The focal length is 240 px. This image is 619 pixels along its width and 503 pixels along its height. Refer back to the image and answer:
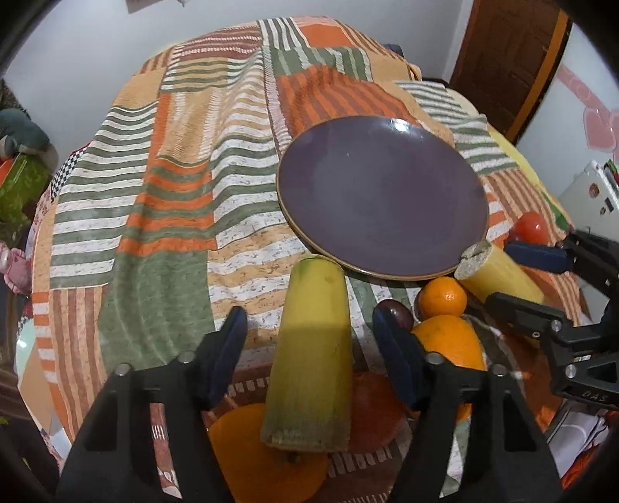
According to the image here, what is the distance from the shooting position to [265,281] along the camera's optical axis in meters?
0.16

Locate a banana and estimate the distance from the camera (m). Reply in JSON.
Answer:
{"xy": [313, 348], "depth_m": 0.094}

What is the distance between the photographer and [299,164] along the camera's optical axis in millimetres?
199

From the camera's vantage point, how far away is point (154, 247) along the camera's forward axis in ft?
0.54

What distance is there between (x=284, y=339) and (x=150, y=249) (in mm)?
140

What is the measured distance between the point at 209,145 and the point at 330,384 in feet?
0.86

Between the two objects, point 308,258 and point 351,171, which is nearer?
point 308,258

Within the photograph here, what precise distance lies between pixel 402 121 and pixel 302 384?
10.63 inches

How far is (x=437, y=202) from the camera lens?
0.19 m

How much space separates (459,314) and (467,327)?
34 millimetres

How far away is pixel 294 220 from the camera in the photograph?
16.8cm

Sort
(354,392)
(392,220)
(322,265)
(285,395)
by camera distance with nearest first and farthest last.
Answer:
1. (285,395)
2. (354,392)
3. (322,265)
4. (392,220)

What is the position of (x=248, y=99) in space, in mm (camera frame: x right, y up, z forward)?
(-78, 188, 249)

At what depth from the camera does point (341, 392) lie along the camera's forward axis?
8.1cm

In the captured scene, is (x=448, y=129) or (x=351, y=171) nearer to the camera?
(x=351, y=171)

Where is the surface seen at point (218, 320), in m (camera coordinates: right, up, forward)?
(-0.060, -0.047, 0.142)

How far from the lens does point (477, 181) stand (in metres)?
0.18

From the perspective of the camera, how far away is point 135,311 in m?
0.14
